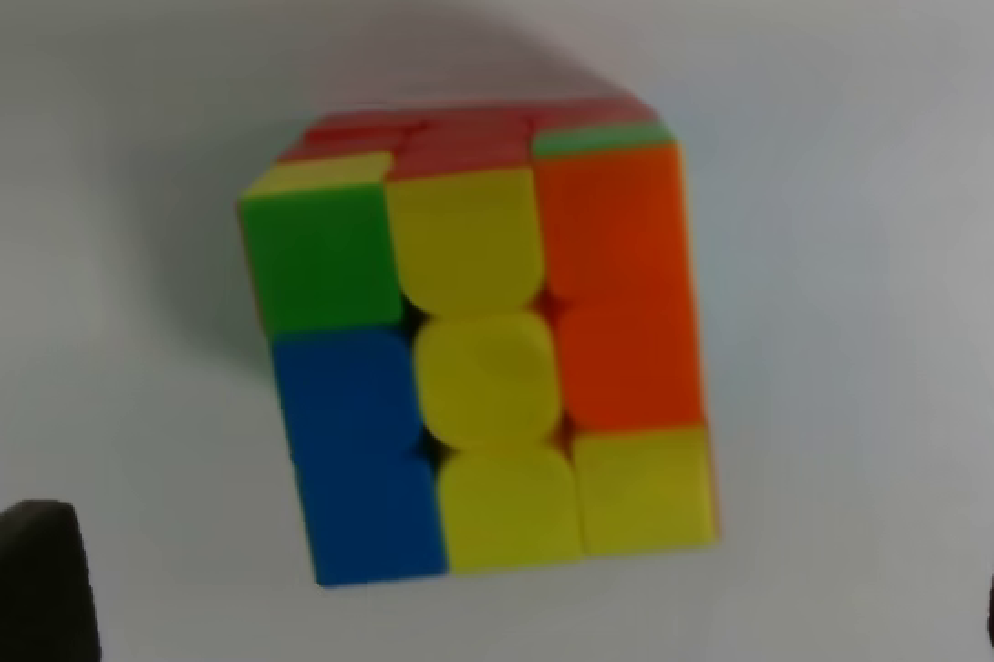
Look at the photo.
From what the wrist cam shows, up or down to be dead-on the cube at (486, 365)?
up
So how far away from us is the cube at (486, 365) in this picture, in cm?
14.1 centimeters
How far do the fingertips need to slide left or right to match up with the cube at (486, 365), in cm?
left 0.6 centimeters
